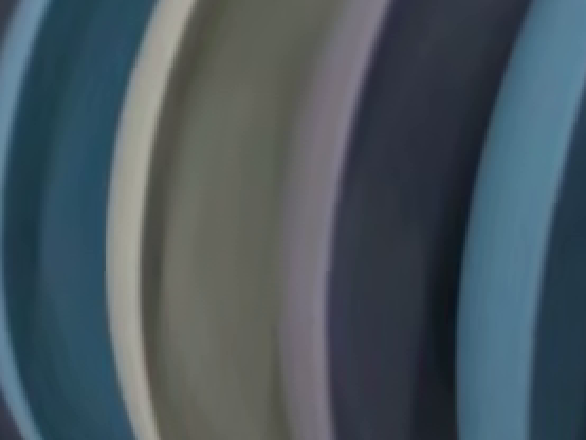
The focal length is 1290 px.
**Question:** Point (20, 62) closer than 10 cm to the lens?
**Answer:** No.

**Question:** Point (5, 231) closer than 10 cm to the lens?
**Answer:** No.

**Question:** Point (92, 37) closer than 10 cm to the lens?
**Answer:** No.

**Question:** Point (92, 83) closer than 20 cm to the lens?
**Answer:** No.

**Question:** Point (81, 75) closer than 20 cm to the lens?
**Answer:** No.

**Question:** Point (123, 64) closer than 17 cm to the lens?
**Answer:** No.

